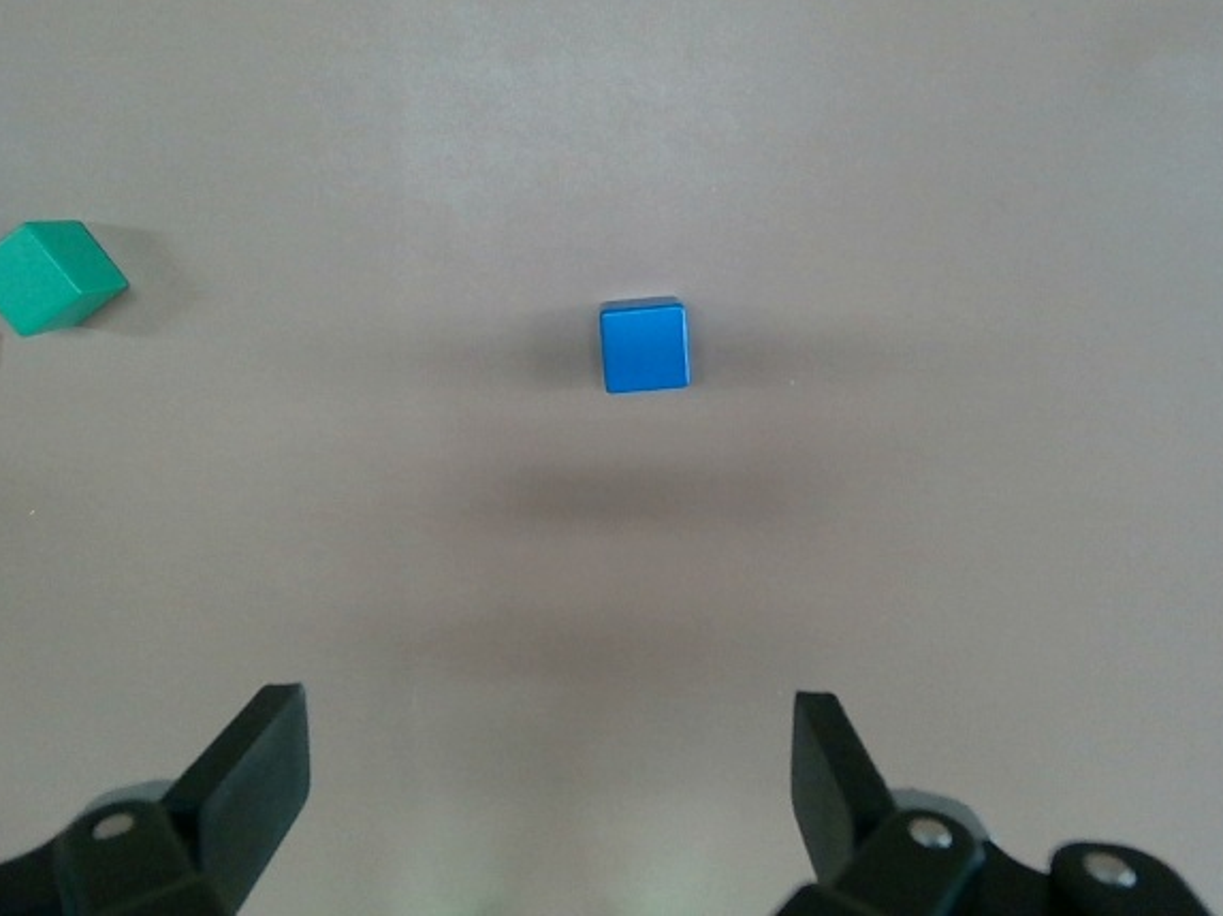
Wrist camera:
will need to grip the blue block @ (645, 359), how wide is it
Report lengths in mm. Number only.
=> 50
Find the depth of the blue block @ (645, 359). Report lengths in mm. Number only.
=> 485
